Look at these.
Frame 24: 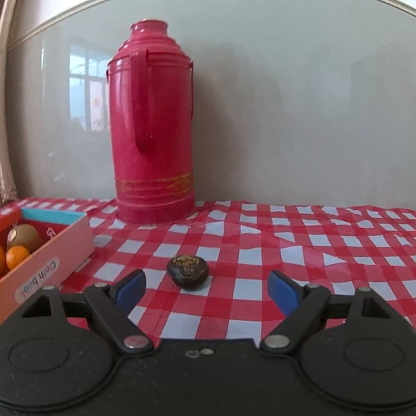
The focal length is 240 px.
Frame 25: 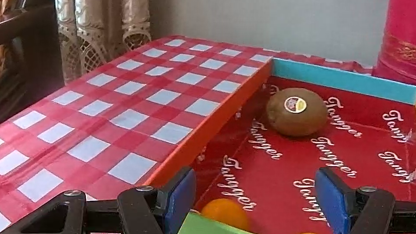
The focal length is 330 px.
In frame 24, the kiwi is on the left.
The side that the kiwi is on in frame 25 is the right.
